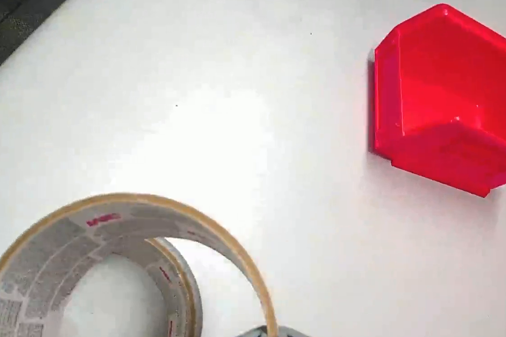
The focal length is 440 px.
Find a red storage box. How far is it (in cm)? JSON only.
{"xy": [447, 60], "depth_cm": 35.4}
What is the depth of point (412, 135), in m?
0.300
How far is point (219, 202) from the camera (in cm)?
27.2
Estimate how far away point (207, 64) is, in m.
0.298
